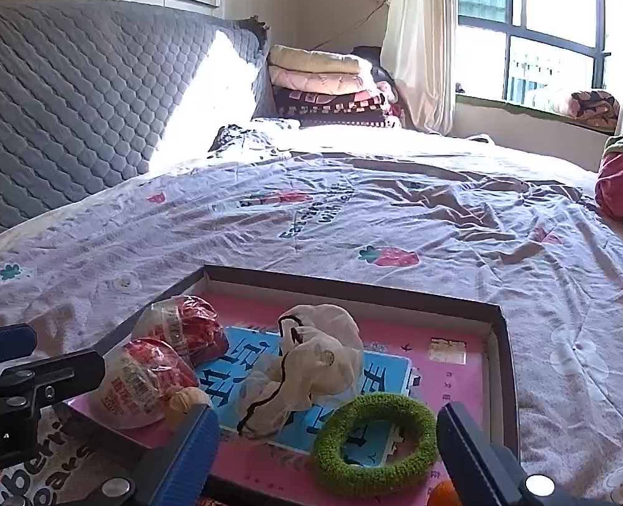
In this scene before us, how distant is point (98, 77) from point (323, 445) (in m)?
1.062

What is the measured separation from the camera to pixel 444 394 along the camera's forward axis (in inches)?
9.82

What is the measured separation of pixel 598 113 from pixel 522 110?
2.055 feet

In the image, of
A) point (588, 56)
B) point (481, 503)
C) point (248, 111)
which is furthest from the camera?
point (588, 56)

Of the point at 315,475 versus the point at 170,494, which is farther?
the point at 315,475

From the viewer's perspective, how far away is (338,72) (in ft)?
5.928

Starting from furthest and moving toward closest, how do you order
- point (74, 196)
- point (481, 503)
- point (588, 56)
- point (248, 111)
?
point (588, 56), point (248, 111), point (74, 196), point (481, 503)

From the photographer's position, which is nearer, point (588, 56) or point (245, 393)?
point (245, 393)

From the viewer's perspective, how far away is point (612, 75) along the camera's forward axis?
2.260 metres

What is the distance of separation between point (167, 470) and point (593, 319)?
43.9 cm

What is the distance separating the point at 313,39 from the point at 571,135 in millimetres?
2021

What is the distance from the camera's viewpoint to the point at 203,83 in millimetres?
1317

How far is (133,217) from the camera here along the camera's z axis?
0.621m

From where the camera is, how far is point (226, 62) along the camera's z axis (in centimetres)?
145.0

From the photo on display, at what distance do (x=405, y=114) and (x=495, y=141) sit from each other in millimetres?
707

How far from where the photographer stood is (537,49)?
2691 millimetres

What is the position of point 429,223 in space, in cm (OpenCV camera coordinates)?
(18.3, -4.8, 58.0)

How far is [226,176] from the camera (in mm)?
815

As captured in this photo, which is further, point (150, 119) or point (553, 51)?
point (553, 51)

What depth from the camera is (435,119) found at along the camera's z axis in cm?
243.2

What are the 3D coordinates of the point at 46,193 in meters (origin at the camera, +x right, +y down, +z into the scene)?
(-0.608, -0.159, 0.727)

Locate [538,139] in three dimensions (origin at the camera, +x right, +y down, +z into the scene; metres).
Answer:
(1.642, -0.899, 2.401)

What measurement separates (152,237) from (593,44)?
388.2cm
